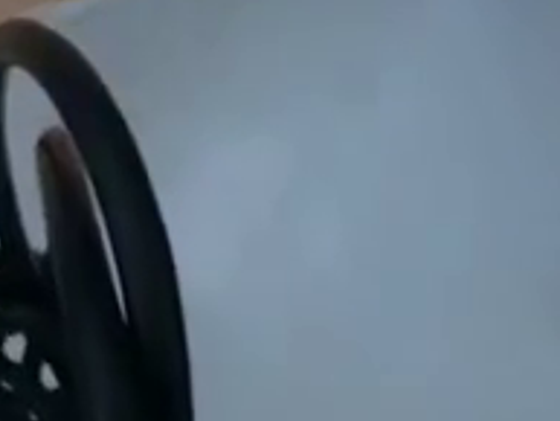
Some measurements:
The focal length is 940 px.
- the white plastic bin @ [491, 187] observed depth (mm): 282
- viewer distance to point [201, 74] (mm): 262
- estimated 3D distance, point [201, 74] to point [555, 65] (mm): 92
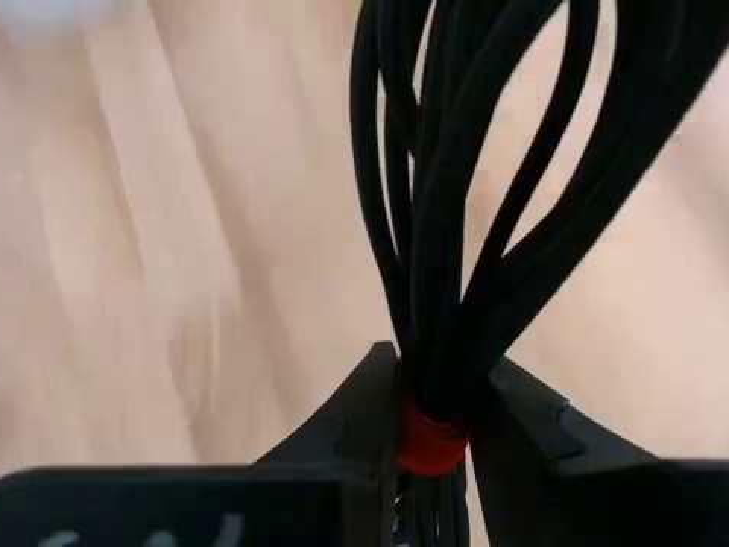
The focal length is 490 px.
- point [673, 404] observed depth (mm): 234
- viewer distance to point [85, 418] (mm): 245
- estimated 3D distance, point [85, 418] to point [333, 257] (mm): 145
